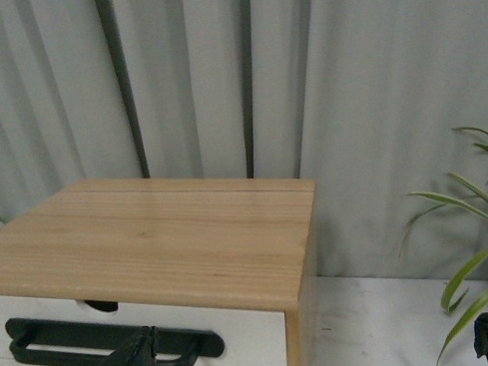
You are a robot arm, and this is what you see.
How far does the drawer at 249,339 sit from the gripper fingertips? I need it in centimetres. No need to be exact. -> 24 centimetres
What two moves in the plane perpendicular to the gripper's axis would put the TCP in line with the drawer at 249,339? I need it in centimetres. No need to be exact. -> 3 centimetres left; 17 centimetres down
